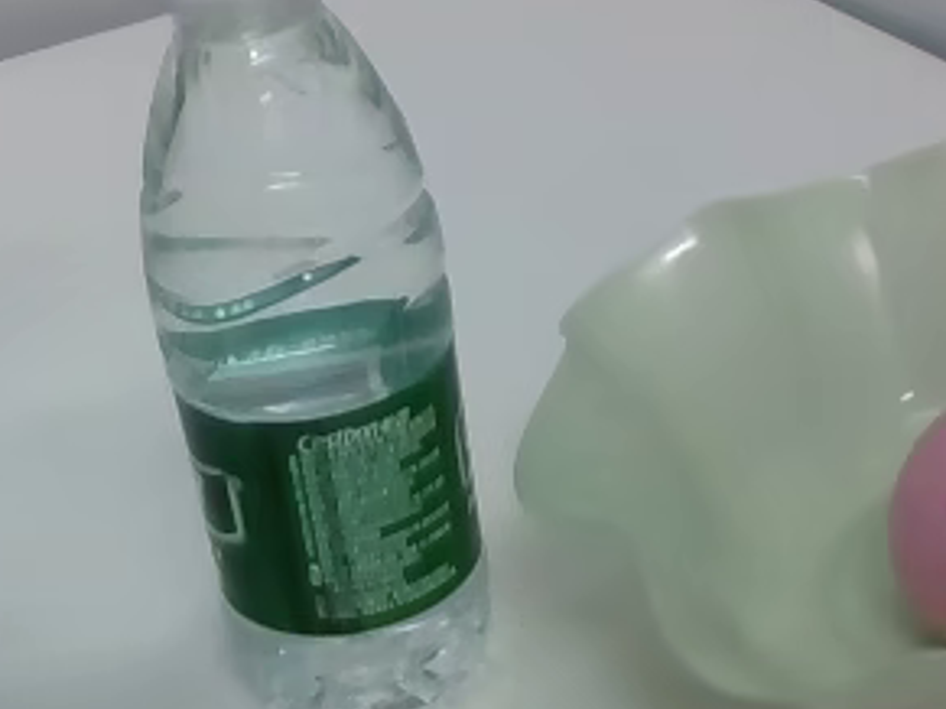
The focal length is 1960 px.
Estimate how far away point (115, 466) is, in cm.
53.9
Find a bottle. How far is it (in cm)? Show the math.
Pixel: (290, 219)
Endpoints: (153, 314), (444, 256)
Apparent size = sqrt((444 - 153)^2 + (314 - 256)^2) = 297 px
Real size ≈ 5.8 cm
Distance from the camera = focal length * real size / apparent size = 1960 * 5.8 / 297 = 38.3 cm
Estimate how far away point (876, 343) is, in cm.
48.0
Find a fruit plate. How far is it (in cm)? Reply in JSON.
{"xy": [746, 388], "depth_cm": 46.8}
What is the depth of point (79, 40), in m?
0.82
